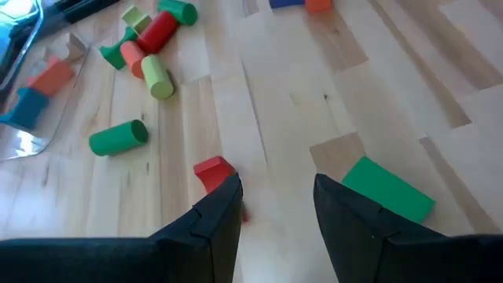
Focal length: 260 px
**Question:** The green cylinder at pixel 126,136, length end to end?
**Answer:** 2.6 inches.

